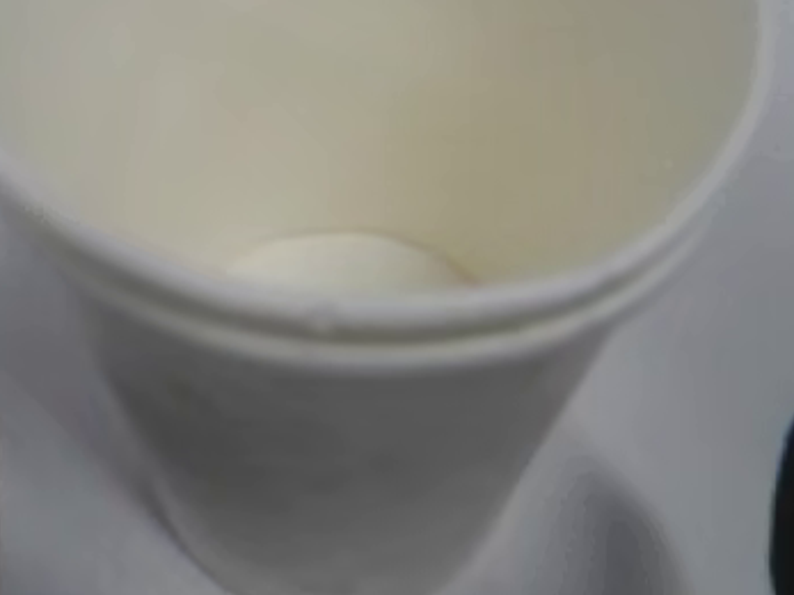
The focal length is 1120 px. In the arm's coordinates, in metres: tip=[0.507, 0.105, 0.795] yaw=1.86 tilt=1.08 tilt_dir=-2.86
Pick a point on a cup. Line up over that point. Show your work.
Cup: pixel (353, 97)
Going straight down, the gripper lands at: (385, 565)
Gap right in the image ≈ -0.006 m
Gap up in the image ≈ 0.051 m
Image right, in the arm's axes = (cos(yaw), sin(yaw)) = (cos(1.86), sin(1.86)) = (-0.285, 0.958)
Image up, in the arm's axes = (-sin(yaw), cos(yaw)) = (-0.958, -0.285)
Move = gap right × image right + gap up × image up = -0.006 × (-0.285, 0.958) + 0.051 × (-0.958, -0.285) = (-0.047, -0.020) m
Goal = tip + move = (0.507, 0.105) + (-0.047, -0.020) = (0.460, 0.085) m
Distance to move = √((-0.047)² + (-0.020)²) = 0.051 m
Lined up to begin with (within 0.02 m)? 0.051 ≥ 0.02, so no
